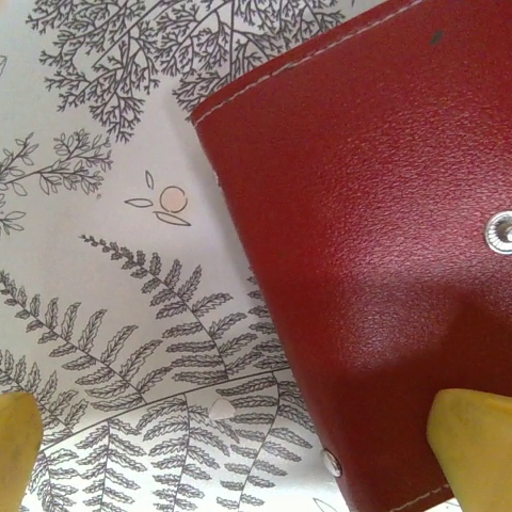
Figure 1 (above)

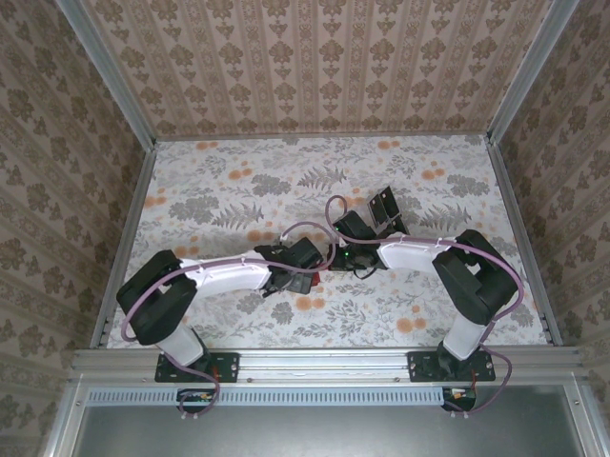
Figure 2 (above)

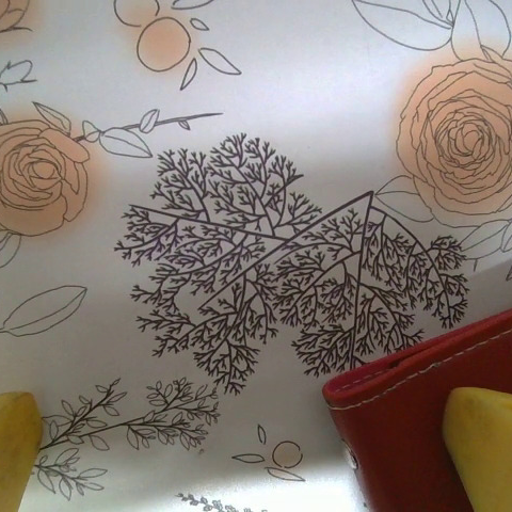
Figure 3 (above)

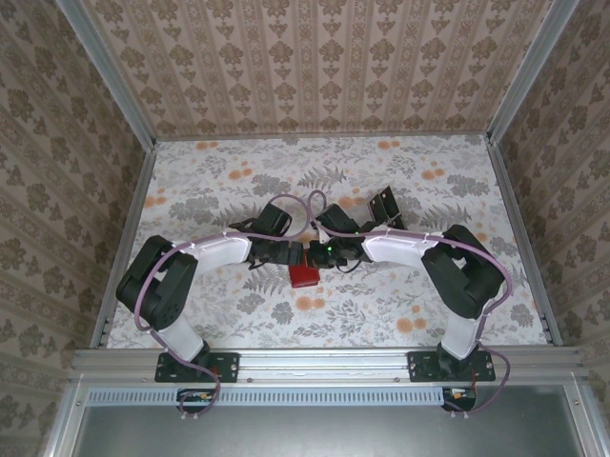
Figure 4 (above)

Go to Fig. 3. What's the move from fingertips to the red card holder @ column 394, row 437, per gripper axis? Right by 3 cm; down by 0 cm; back by 0 cm.
